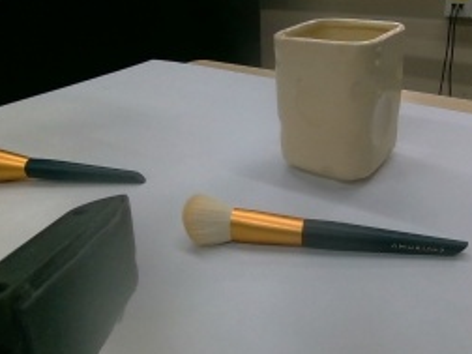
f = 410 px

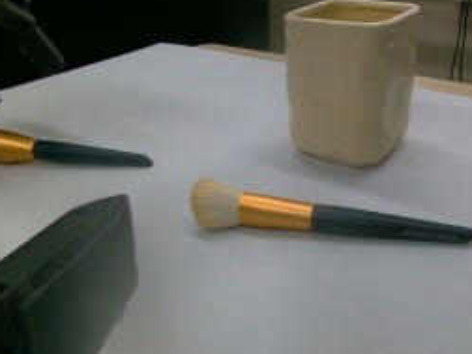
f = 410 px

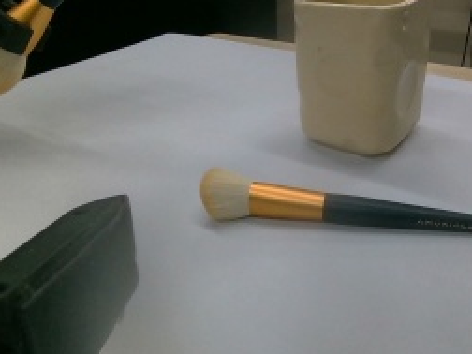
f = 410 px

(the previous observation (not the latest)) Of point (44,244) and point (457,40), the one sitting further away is point (457,40).
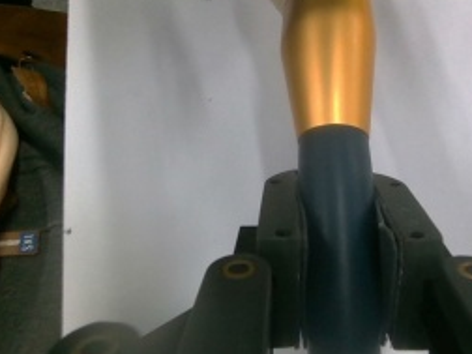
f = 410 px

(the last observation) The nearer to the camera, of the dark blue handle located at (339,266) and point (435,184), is the dark blue handle located at (339,266).
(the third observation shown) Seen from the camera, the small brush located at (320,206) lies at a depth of 238 mm.
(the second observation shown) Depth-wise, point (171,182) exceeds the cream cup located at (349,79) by 55 mm.
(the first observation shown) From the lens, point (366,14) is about 1455 mm away.
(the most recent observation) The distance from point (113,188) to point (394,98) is 118 mm.
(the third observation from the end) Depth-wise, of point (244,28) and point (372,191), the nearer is point (372,191).
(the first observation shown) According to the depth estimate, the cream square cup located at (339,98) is 274 mm from the camera.
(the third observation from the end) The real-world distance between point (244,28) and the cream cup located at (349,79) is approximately 1256 mm.
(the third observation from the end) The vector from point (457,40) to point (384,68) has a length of 1296 mm.
